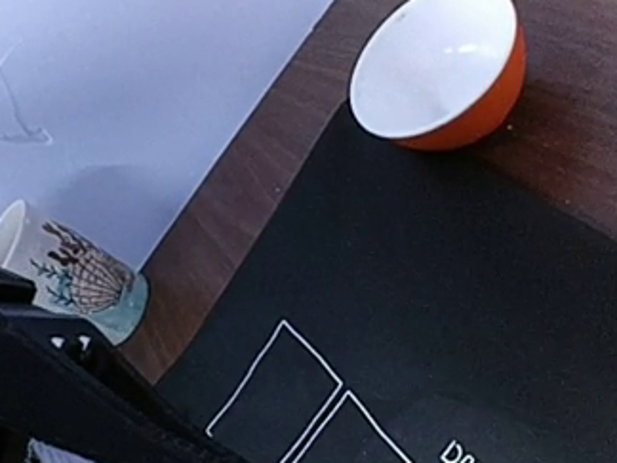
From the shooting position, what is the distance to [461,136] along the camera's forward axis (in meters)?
0.357

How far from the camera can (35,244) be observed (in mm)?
487

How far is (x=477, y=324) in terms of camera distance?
12.71 inches

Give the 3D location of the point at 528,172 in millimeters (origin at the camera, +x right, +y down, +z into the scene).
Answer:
(124, -33, 349)

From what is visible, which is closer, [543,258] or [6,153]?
[543,258]

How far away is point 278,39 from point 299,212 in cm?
27.0

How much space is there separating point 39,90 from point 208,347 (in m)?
0.296

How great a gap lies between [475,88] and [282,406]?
0.231 m

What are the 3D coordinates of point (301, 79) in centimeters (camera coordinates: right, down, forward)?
(-0.4, -13.4, 56.2)

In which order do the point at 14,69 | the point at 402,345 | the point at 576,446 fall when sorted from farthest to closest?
the point at 14,69, the point at 402,345, the point at 576,446

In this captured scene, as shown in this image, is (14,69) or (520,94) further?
(14,69)

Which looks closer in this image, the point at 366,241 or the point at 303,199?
the point at 366,241

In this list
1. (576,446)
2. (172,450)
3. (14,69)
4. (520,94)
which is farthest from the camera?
(14,69)

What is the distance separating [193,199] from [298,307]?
0.709ft

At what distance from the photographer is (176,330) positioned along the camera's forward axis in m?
0.516

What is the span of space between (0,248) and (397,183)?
35.0cm

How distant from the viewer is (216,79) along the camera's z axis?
635 mm

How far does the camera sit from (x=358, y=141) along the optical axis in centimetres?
44.4

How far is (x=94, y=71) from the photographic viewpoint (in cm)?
57.6

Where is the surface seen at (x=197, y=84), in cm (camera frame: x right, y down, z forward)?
(-10.9, -14.7, 62.9)

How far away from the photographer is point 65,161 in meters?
0.596

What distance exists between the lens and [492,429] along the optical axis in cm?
28.9

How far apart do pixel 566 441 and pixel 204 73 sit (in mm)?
492
